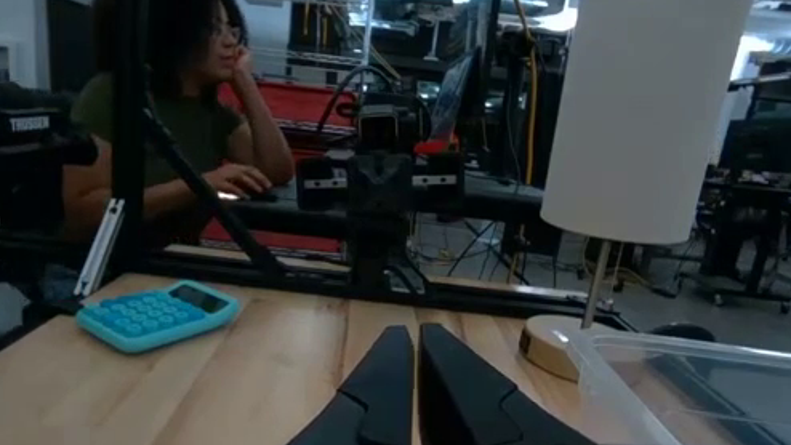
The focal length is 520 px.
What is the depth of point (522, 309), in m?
0.77
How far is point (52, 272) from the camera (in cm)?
74.6
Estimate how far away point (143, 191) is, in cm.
75.2
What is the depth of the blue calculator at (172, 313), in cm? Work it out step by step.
Real size ≈ 16.0 cm
Edge pixels: (92, 334), (233, 298)
Size in pixels = √((233 − 92)² + (334 − 298)²) = 146 px
Depth = focal length × real size ÷ size in pixels = 520 × 16.0 ÷ 146 = 57.0 cm
